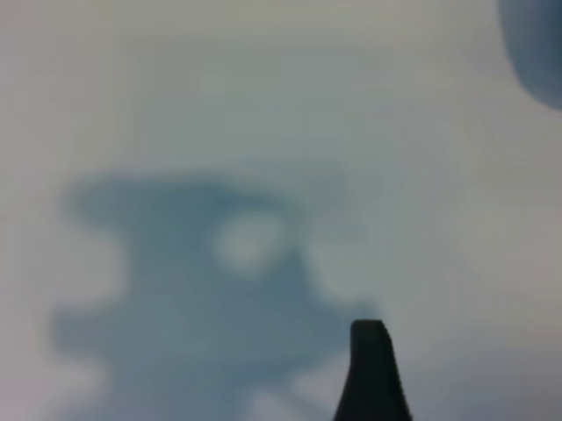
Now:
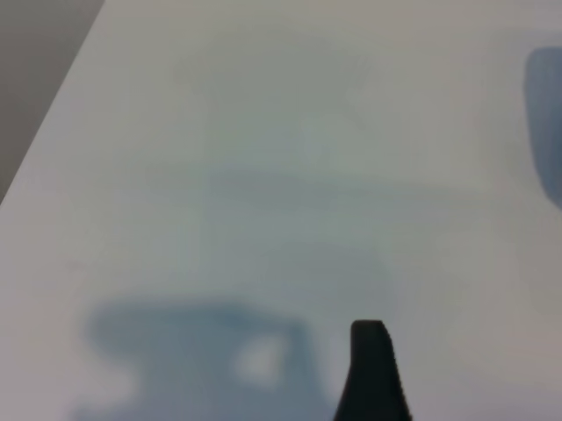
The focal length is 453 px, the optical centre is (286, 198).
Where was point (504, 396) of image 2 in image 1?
[482, 312]
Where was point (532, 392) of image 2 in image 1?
[509, 306]
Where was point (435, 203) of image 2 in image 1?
[408, 116]
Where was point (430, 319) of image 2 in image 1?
[406, 244]
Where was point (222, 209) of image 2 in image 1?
[174, 146]
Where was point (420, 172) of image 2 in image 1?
[390, 81]
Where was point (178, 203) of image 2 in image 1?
[123, 145]
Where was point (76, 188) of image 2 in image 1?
[2, 138]
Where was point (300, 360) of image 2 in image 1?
[275, 301]
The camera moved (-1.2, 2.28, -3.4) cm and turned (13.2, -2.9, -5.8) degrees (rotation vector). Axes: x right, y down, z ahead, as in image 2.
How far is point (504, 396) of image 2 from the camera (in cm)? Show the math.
In image 1: (482, 312)
Lens distortion: small
Corrected for the turn = (482, 312) rotated by (-13.2, 2.9, 5.8) degrees = (511, 460)
Parallax in y = 460 - 396 = 64 px
Pixels from centre = 460 - 198 = 262 px
Depth = (focal length * move down - pixels from centre * move ahead) / parallax = (453 * 2.28 - 262 * (-3.4)) / 64 = (1032.84 - (-890.8)) / 64 = 1923.64 / 64 = 30.1 cm
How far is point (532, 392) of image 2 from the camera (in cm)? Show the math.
In image 1: (509, 306)
Lens distortion: small
Corrected for the turn = (509, 306) rotated by (-13.2, 2.9, 5.8) degrees = (542, 457)
Parallax in y = 457 - 392 = 65 px
Pixels from centre = 457 - 198 = 259 px
Depth = (focal length * move down - pixels from centre * move ahead) / parallax = (453 * 2.28 - 259 * (-3.4)) / 65 = (1032.84 - (-880.6)) / 65 = 1913.44 / 65 = 29.4 cm
